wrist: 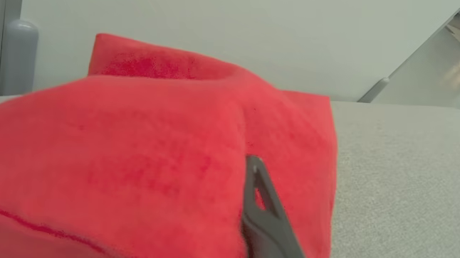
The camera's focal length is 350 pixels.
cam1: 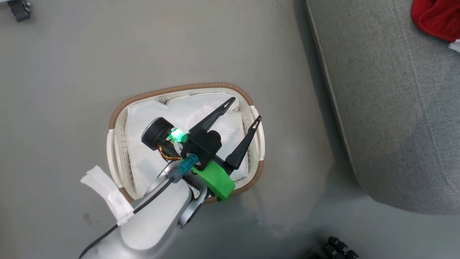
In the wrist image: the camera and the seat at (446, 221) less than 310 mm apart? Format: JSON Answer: {"answer": false}
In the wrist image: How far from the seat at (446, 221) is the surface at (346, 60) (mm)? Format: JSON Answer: {"answer_mm": 534}
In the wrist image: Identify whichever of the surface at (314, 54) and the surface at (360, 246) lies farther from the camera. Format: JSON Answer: {"answer": "surface at (314, 54)"}
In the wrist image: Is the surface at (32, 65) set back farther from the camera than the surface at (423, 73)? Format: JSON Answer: {"answer": false}
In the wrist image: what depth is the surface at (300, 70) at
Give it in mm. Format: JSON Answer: {"answer_mm": 818}
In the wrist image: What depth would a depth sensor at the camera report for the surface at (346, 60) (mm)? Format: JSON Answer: {"answer_mm": 859}
